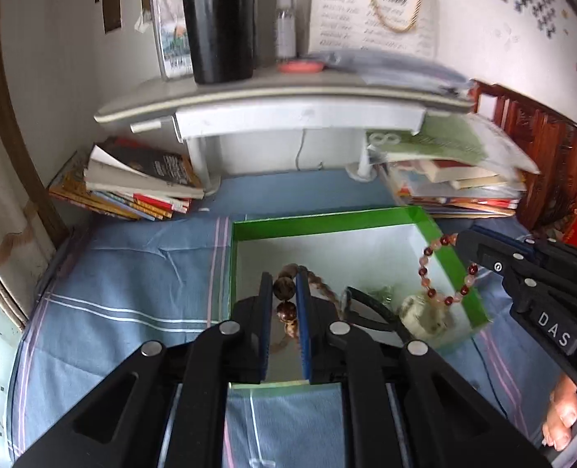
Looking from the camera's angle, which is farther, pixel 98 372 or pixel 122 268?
pixel 122 268

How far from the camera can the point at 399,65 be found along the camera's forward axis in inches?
8.93

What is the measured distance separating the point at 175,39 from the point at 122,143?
0.28 m

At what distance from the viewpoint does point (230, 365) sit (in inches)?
2.66

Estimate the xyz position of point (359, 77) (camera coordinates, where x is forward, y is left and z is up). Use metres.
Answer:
(0.231, -0.079, 0.168)

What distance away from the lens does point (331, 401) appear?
225 millimetres

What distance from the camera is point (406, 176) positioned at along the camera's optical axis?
367 mm

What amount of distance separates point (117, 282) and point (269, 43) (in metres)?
0.41

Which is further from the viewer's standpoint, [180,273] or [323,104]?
[180,273]

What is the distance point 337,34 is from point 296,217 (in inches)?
11.04

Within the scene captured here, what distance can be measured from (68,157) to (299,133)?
1.708ft

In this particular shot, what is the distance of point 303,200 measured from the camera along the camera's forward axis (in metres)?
0.48

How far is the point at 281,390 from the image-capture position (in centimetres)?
20.0

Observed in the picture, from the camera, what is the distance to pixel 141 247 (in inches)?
14.88

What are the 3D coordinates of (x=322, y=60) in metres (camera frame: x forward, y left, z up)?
(0.244, -0.041, 0.201)

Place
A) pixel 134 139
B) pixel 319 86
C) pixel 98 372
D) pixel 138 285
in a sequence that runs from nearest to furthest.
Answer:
pixel 319 86, pixel 98 372, pixel 138 285, pixel 134 139

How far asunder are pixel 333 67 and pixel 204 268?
317mm

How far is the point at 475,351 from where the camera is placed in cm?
24.1

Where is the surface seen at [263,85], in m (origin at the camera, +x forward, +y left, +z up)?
(0.202, 0.023, 0.134)

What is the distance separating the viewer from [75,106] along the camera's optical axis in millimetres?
354

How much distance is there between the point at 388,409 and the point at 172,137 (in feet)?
1.81

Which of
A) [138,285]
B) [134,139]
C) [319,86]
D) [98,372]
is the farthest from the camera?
[134,139]

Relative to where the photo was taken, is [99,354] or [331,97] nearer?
[331,97]
